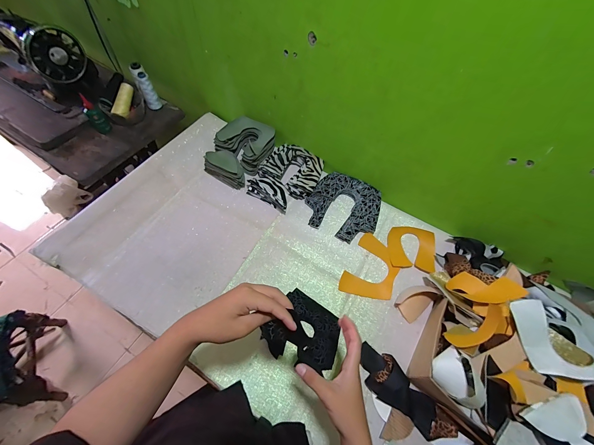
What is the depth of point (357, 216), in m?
0.682
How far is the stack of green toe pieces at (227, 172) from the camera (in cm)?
71.4
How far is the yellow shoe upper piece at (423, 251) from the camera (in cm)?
65.6
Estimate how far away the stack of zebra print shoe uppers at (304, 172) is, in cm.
74.1
